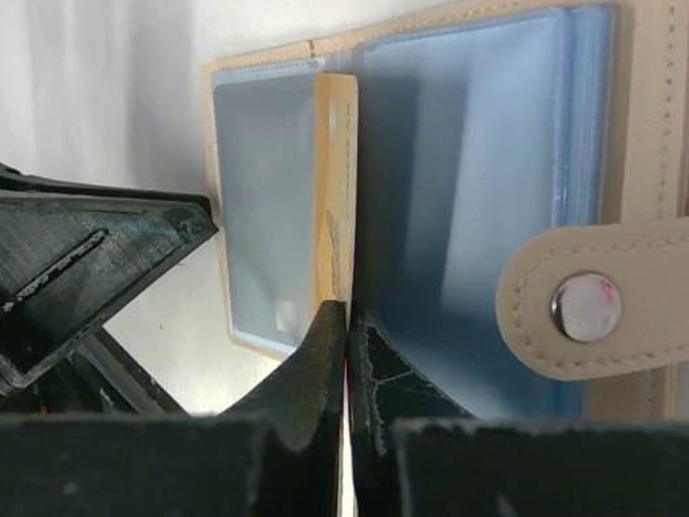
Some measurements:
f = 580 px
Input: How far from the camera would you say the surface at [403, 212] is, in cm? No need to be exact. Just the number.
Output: 14
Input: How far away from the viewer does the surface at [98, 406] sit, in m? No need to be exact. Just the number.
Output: 0.34
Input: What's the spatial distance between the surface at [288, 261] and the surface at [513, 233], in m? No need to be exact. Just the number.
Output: 0.08
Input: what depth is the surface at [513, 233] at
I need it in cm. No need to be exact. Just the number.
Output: 12
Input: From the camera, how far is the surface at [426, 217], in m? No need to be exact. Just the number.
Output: 0.14
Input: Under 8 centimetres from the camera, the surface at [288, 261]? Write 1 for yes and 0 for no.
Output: 0
